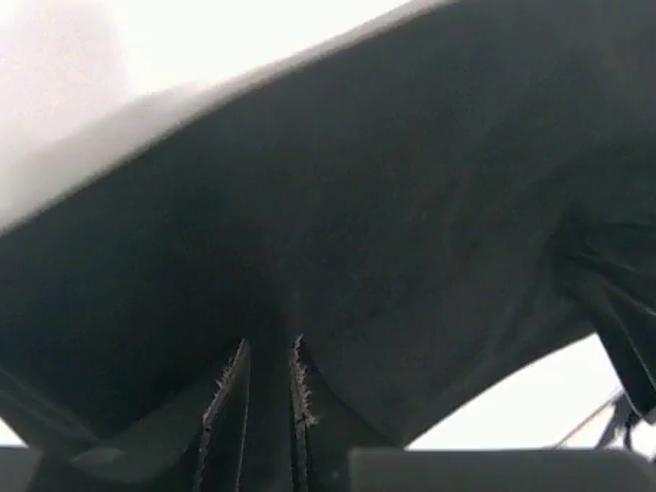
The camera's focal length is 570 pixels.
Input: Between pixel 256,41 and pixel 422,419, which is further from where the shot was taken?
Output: pixel 422,419
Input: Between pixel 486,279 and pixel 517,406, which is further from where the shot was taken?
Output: pixel 517,406
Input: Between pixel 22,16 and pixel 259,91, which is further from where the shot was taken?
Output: pixel 259,91
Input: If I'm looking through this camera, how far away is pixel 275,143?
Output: about 0.138 m
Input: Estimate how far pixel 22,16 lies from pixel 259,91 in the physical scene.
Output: about 0.051 m
